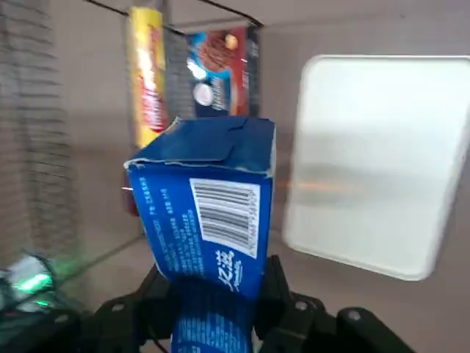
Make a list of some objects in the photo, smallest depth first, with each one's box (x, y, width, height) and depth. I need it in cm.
- yellow snack box: [130, 7, 39, 141]; 39.9 cm
- white plastic tray: [283, 56, 187, 224]; 49.0 cm
- blue and red cookie package: [187, 26, 72, 91]; 51.6 cm
- black wire basket: [0, 0, 79, 268]; 99.5 cm

